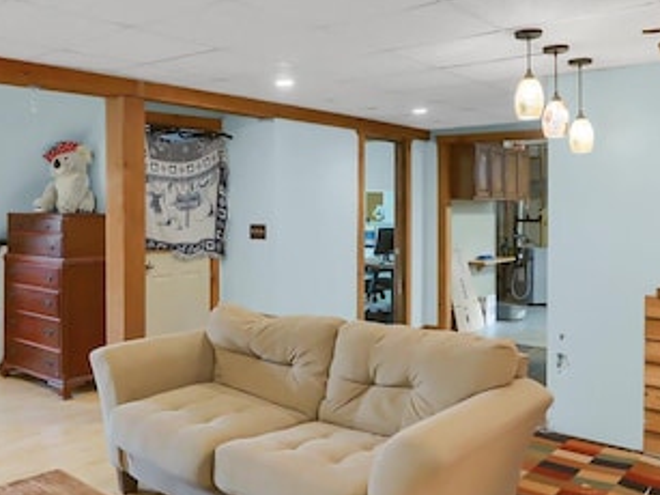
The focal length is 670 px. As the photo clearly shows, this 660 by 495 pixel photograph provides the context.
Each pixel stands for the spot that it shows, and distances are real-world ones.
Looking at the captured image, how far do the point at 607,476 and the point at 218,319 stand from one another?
2221mm

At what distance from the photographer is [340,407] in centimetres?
320

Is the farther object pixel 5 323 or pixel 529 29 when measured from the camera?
pixel 5 323

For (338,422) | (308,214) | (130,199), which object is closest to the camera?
(338,422)

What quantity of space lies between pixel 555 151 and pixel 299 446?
113 inches

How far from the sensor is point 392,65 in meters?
4.13

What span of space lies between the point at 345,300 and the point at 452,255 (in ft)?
5.90

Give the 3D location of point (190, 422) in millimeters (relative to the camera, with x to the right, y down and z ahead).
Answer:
(-635, 783, 2995)

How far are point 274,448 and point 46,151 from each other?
371 cm

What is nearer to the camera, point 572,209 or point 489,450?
point 489,450

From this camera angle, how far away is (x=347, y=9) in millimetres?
2909

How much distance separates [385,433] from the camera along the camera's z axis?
3038 mm

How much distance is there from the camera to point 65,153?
5.01m

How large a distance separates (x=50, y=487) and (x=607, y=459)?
3201mm

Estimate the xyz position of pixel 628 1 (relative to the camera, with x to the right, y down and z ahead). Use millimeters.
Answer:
(1199, -1025, 3007)

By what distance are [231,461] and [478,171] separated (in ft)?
18.7

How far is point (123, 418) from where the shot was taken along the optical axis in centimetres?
311

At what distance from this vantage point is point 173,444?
2858 mm

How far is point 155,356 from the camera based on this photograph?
11.3ft

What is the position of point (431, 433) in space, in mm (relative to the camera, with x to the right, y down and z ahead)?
(313, 612, 2389)

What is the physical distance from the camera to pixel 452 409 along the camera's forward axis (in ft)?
8.65

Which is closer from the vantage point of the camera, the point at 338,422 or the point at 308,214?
the point at 338,422

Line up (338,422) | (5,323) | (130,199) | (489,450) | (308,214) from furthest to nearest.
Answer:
(308,214)
(5,323)
(130,199)
(338,422)
(489,450)
